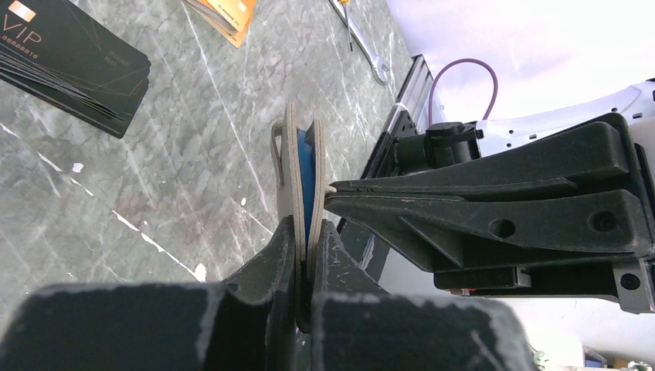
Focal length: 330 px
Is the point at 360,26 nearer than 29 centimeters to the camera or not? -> no
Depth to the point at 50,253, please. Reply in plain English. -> The point at 50,253 sits about 21.7 centimeters away.
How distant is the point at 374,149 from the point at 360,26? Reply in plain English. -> Roughly 20.5 centimeters in a straight line.
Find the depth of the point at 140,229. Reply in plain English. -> Its depth is about 26.1 centimeters.
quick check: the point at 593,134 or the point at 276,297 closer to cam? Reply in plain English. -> Looks like the point at 276,297.
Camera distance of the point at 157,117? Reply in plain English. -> Roughly 28.0 centimeters from the viewpoint.
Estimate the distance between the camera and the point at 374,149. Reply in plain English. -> Estimated at 55.0 centimeters.
